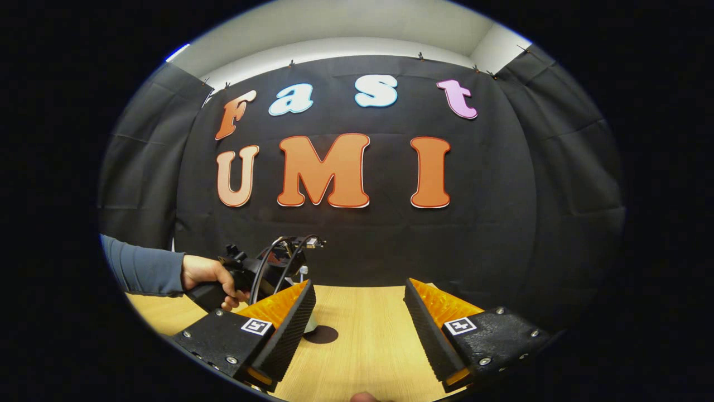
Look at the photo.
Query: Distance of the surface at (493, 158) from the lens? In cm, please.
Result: approximately 56.4cm
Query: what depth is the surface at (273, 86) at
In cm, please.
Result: approximately 71.7cm
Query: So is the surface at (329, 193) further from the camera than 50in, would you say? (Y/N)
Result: N
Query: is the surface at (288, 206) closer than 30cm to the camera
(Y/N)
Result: N
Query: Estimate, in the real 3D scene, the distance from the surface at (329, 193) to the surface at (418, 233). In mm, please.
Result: approximately 363mm
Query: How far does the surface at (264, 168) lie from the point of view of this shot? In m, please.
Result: approximately 0.685m
